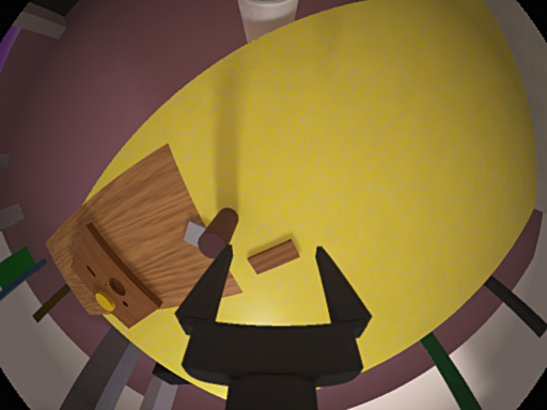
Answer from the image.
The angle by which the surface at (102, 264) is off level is 0 degrees.
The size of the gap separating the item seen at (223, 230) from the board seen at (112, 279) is 213 mm.
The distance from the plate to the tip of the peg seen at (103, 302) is 11 mm.
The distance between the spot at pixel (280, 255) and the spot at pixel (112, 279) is 352 mm.
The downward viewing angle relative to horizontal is 74 degrees.
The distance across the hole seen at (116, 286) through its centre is 46 mm.
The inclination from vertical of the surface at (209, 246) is 90 degrees.
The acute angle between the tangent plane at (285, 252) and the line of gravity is 90 degrees.
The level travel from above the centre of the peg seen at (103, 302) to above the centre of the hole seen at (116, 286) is 87 mm.
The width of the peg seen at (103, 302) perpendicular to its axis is 52 mm.
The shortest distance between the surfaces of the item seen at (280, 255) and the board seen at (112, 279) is 207 mm.
